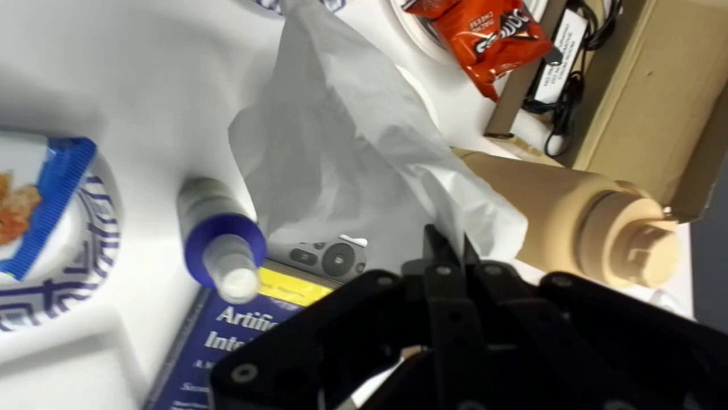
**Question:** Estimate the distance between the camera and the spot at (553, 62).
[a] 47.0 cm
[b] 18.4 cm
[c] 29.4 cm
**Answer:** a

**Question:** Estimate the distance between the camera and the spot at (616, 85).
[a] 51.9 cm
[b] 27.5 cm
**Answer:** a

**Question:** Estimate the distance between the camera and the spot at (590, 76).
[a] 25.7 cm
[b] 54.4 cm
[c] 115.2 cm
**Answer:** b

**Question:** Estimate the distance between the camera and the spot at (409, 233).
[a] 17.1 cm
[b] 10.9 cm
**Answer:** a

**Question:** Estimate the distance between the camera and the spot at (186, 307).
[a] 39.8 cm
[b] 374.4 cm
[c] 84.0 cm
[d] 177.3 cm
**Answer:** a

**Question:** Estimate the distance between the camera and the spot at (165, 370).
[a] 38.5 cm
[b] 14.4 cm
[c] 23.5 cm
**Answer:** a

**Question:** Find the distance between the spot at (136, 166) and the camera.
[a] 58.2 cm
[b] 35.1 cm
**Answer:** b

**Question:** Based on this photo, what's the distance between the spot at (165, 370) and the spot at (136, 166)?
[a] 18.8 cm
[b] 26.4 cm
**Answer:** a

